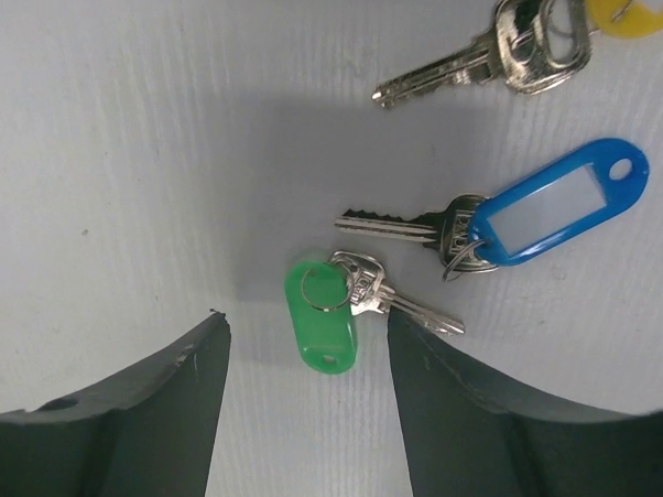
The separation between the fingertips and the blue key seen at (x=598, y=181) measures 3.8 inches.
The side offset from the fingertips to the yellow key seen at (x=625, y=19) works out to 3.1 inches right.
The approach depth from the fingertips to the yellow key seen at (x=625, y=19) is about 1.3 inches.
Straight-line range from the fingertips to the green tag: 0.8 inches.
